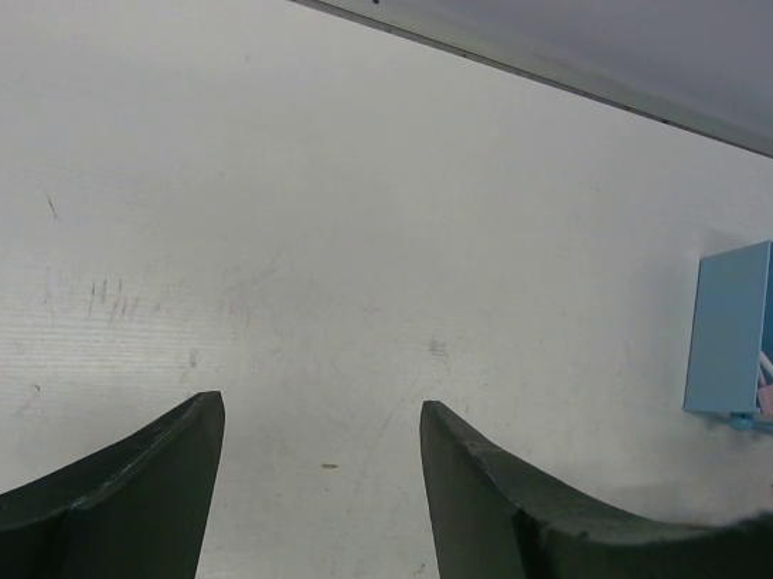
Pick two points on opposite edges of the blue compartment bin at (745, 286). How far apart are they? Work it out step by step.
Actual span: about 17.5 cm
Opposite edges: (739, 249), (739, 428)
Span in the image = 428 - 249 = 179 px
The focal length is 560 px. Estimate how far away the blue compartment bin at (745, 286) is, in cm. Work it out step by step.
Distance from the camera = focal length * actual span / span in the image = 560 * 17.5 / 179 = 54.7 cm
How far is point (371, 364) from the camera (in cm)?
43.1
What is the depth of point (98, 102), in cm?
36.8
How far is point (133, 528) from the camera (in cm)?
8.9
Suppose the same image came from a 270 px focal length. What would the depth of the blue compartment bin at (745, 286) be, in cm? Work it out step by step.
Distance from the camera = focal length * actual span / span in the image = 270 * 17.5 / 179 = 26.4 cm
